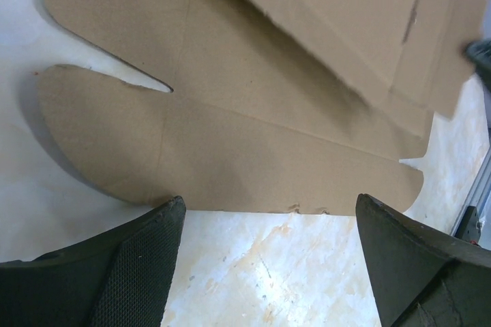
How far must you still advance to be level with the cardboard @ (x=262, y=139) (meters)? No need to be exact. 0.05
